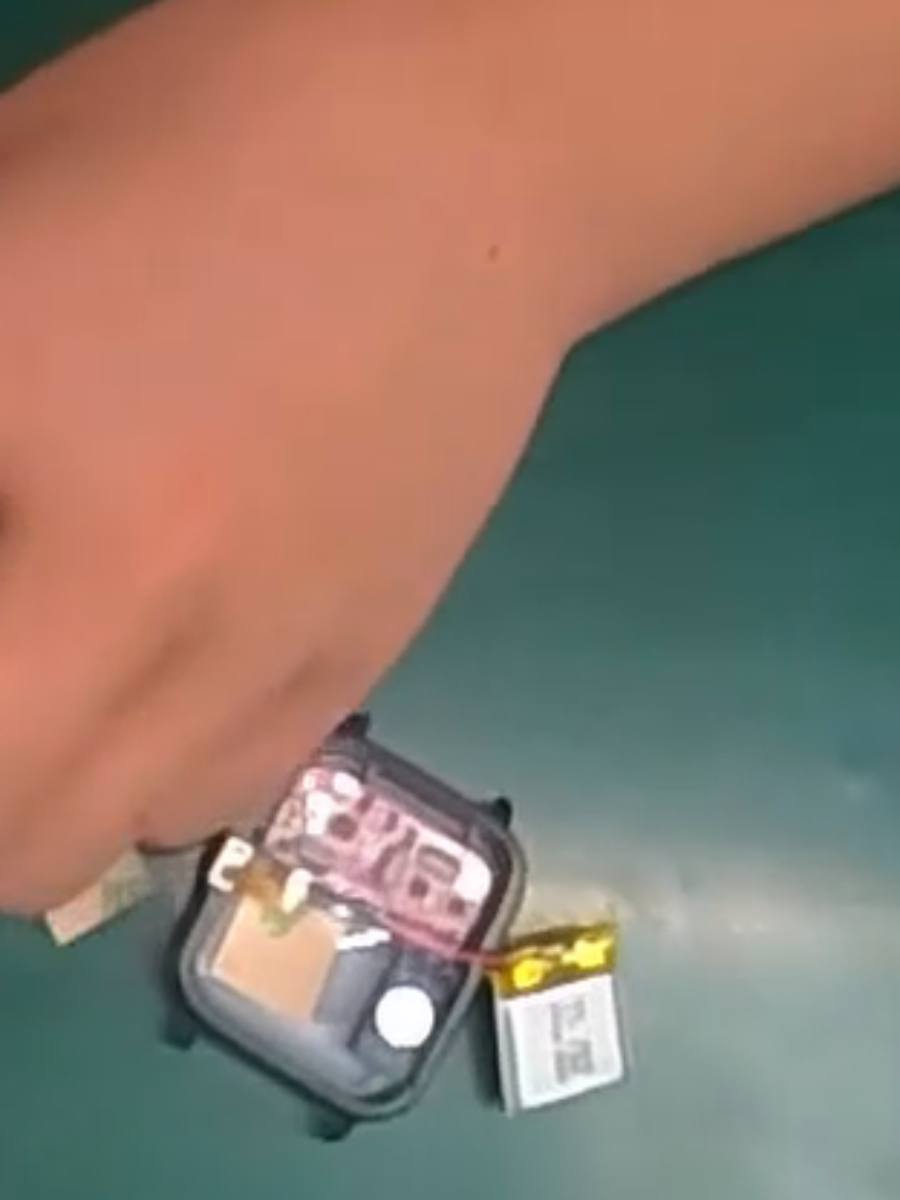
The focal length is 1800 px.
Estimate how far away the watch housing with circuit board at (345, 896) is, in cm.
24.2
